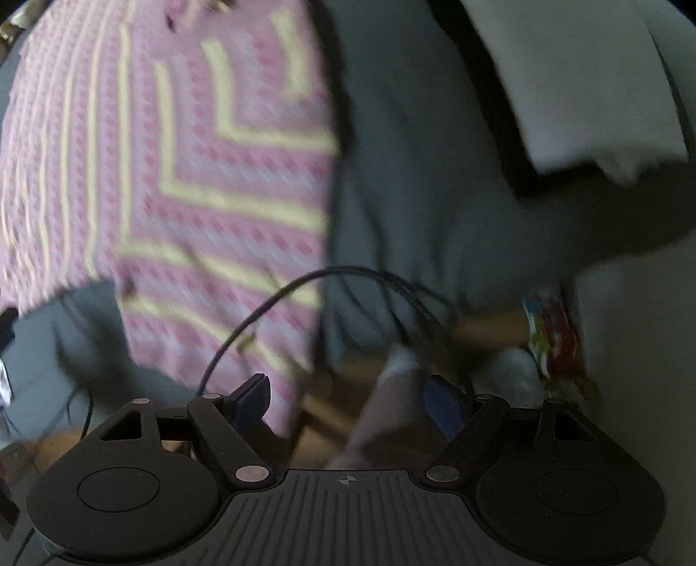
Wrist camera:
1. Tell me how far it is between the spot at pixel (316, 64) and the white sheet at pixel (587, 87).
About 170 mm apart.
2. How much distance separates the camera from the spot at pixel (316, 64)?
173 mm.
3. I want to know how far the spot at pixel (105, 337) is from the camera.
Roughly 241 mm from the viewpoint.
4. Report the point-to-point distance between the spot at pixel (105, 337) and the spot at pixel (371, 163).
My estimate is 273 mm.
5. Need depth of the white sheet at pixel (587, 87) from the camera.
113 mm, roughly.
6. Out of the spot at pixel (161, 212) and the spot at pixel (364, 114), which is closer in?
the spot at pixel (364, 114)
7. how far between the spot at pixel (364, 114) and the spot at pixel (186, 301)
Best guess: 178 mm.
